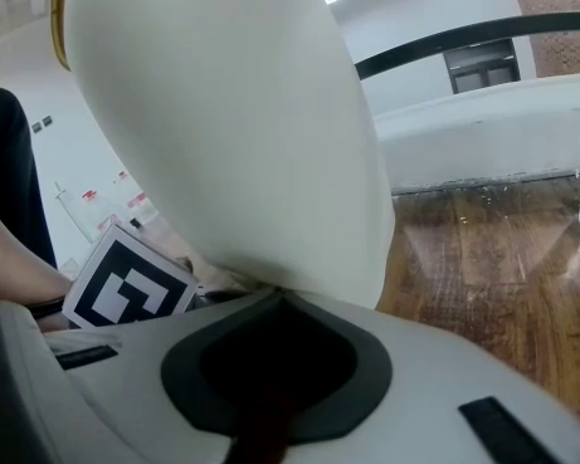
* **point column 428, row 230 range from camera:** 26 centimeters
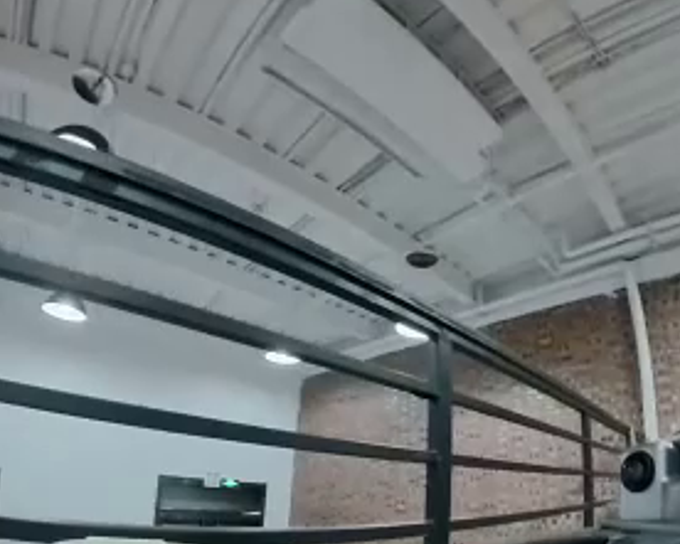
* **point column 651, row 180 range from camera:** 318 centimeters
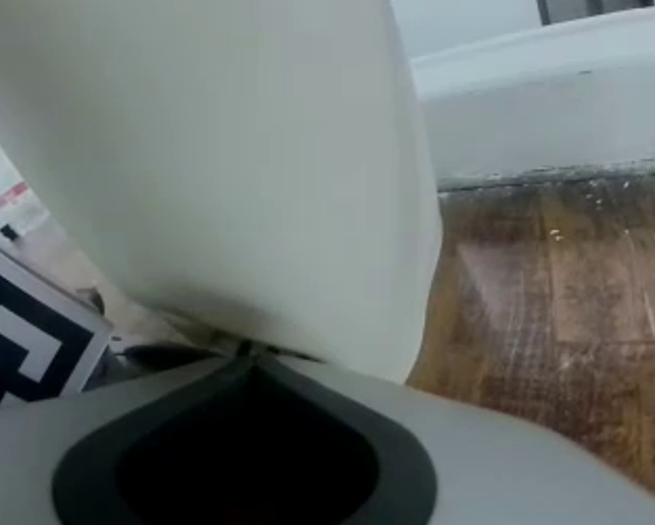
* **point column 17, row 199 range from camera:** 128 centimeters
